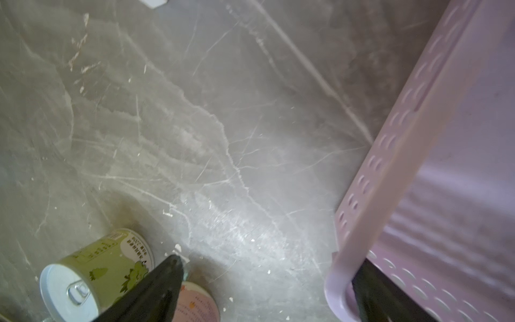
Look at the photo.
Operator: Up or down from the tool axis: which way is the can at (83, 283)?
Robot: down
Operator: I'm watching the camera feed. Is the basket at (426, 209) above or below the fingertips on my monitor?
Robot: Above
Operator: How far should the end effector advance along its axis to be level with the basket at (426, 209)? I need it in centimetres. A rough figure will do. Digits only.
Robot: 5
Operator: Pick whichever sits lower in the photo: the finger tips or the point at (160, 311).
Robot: The point at (160, 311)
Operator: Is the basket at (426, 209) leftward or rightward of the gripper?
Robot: right
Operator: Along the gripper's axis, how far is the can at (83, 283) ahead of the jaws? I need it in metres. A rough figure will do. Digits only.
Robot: 0.04
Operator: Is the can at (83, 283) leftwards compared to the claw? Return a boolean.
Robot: True
